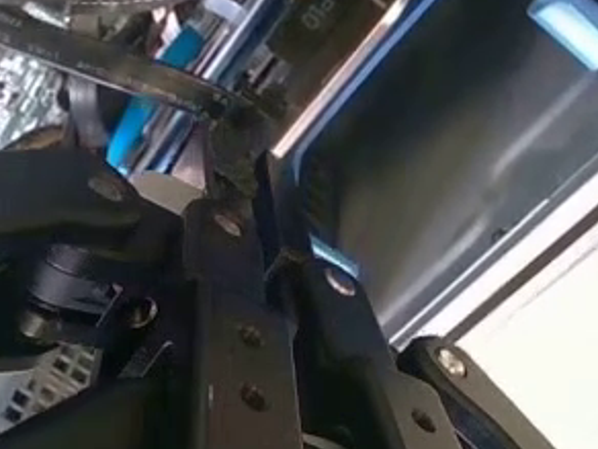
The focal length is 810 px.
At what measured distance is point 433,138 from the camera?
0.237m

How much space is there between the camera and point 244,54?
0.549 feet

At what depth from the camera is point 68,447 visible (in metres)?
0.075

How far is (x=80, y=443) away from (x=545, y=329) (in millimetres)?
338

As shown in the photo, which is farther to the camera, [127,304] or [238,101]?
[238,101]

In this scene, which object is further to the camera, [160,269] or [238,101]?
[238,101]

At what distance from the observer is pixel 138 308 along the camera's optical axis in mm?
109

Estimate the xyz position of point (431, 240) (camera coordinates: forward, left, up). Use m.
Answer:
(0.203, -0.032, -0.004)

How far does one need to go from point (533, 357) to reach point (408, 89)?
178 millimetres

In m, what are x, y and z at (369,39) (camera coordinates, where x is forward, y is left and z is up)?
(0.161, -0.014, 0.036)

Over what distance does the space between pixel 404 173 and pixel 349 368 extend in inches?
5.67

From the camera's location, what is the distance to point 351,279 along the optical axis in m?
0.126

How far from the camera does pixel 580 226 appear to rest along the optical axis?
0.161 m

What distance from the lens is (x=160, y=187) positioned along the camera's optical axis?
0.409ft

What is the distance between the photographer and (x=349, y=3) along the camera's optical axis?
0.149 meters

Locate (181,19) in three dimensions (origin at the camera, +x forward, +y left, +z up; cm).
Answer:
(23.8, 3.5, 6.1)

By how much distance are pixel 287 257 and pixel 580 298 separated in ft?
0.921

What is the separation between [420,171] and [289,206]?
0.331ft

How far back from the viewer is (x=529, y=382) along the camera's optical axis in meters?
0.403

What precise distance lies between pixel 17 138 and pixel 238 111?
203mm
